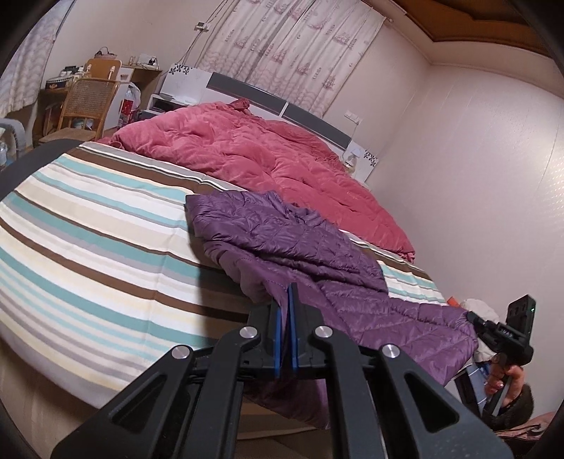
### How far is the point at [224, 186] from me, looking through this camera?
0.57 m

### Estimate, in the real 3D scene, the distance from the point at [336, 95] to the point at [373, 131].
0.70 m

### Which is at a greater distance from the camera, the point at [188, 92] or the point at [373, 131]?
the point at [373, 131]

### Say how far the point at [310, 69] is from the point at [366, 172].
1.55 m

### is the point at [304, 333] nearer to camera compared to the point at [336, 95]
yep

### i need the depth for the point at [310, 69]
1.90 m

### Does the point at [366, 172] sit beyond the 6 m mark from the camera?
nope

